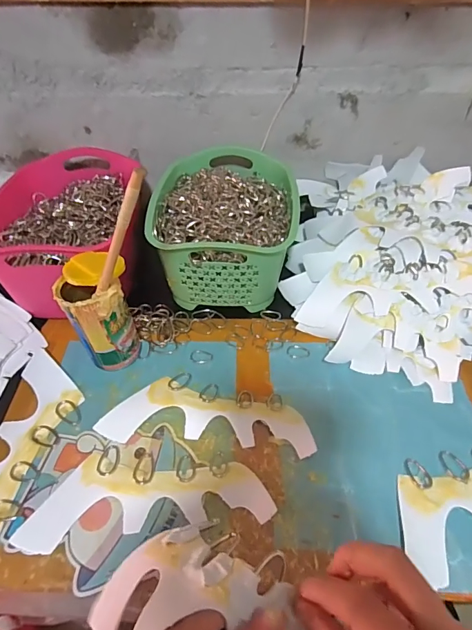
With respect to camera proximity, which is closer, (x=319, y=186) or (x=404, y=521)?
(x=404, y=521)

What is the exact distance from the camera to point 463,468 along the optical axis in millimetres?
415

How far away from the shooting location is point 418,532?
36.9 centimetres

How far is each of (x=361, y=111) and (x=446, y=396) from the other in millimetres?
449

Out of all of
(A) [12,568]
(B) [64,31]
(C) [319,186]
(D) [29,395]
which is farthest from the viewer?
(C) [319,186]

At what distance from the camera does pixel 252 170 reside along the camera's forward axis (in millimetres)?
670

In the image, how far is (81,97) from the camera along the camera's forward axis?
628 mm

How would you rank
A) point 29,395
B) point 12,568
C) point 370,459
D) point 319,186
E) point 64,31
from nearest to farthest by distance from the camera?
point 12,568
point 370,459
point 29,395
point 64,31
point 319,186

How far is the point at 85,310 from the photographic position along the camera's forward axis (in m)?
0.421

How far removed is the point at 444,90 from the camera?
61.6cm

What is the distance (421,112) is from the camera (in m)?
0.640

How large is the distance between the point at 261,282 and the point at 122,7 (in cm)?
41.4

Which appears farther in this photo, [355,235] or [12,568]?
[355,235]

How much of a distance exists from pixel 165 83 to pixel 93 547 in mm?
615

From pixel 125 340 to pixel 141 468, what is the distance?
148 mm

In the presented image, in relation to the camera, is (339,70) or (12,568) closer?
(12,568)

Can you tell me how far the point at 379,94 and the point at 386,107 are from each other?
0.023 metres

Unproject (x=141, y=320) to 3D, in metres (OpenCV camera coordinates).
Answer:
(-0.127, 0.008, 0.546)

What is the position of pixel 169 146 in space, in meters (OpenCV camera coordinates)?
(-0.112, -0.283, 0.679)

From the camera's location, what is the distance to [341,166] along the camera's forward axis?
69.1cm

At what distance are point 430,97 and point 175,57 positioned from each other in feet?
1.283

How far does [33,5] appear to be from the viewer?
541 mm

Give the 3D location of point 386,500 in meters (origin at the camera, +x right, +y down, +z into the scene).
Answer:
(0.146, 0.181, 0.395)
